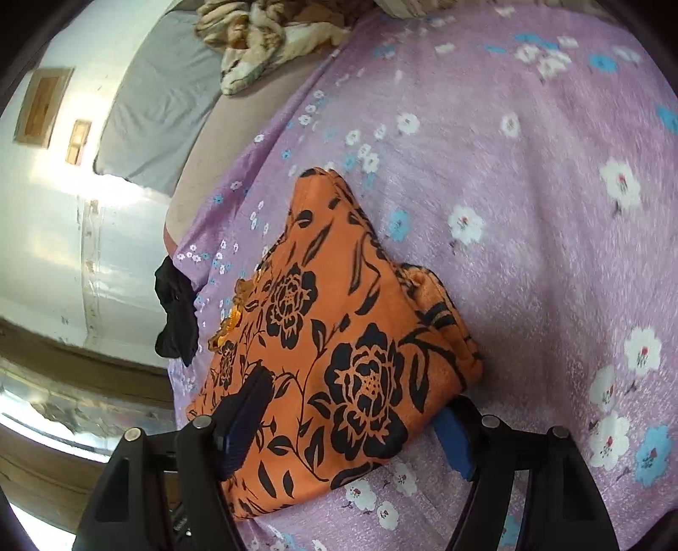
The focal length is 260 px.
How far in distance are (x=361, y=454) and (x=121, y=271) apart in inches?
44.88

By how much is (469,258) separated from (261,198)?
419mm

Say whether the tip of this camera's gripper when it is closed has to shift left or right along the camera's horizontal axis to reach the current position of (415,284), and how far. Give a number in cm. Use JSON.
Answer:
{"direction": "right", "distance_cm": 3.7}

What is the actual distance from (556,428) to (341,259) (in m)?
0.16

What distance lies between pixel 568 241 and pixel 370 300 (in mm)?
109

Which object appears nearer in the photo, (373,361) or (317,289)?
(373,361)

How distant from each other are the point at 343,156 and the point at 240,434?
280 mm

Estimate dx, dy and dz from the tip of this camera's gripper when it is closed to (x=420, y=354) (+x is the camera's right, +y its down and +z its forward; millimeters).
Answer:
(30, -12, -21)

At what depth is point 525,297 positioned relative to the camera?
0.338 ft

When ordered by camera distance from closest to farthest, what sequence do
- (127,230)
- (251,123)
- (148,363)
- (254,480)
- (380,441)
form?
(380,441) → (254,480) → (251,123) → (127,230) → (148,363)

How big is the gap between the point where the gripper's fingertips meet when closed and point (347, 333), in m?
0.03

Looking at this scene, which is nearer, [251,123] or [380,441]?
[380,441]

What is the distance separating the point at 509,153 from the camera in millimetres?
116

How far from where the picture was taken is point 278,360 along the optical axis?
0.21 m

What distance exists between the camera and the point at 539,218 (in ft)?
0.33

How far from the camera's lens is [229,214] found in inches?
21.72

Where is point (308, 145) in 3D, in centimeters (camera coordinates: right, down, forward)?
(-5.8, -23.4, 35.1)

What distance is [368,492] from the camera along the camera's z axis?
13.6 cm

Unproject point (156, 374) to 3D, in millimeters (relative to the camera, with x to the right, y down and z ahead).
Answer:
(-998, 398, 1084)

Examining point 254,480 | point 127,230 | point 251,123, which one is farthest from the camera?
point 127,230

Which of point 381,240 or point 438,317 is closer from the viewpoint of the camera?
point 438,317

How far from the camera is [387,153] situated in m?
0.20

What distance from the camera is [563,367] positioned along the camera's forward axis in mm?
81

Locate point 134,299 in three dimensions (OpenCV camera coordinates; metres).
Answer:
(-0.935, 0.005, 0.886)

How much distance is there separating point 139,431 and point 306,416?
111 mm

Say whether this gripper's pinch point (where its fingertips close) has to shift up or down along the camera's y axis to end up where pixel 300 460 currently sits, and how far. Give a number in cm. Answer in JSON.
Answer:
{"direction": "down", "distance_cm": 7.0}

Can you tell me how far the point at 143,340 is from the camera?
106.0cm
